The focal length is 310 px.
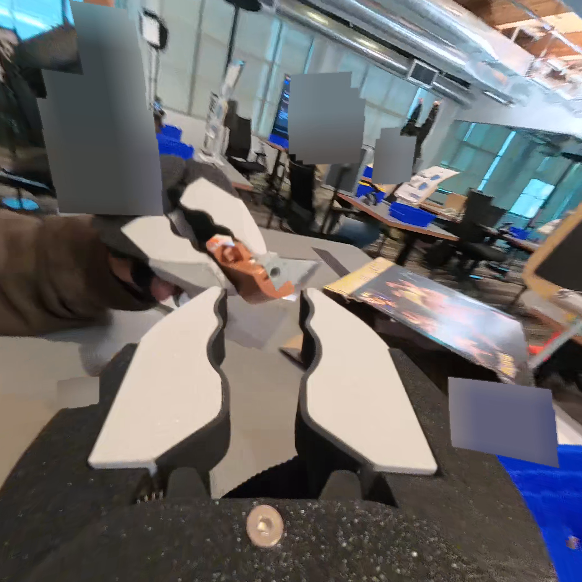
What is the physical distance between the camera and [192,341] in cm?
9.1

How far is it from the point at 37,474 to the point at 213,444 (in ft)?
0.11

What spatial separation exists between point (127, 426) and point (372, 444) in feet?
0.18

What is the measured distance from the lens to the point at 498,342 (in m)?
0.45

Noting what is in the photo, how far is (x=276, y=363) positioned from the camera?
1.231 feet

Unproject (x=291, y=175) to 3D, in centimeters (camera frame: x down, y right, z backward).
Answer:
(-91.4, -2.4, -254.0)

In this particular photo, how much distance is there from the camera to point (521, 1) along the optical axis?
427.7 cm

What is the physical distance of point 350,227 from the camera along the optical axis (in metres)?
2.60

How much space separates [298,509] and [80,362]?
0.31 meters

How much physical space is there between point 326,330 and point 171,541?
70mm

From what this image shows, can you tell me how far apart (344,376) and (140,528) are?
5.7 cm

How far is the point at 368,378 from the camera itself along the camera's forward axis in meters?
0.08

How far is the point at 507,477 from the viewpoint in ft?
0.21

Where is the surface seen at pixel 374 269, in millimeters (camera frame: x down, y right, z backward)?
(-35, 143, -566)

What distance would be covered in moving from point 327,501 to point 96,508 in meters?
0.04

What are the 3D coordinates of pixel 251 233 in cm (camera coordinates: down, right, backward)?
(-3.3, -2.5, -18.0)

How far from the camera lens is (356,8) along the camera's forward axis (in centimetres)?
465.0

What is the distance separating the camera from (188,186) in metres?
0.21
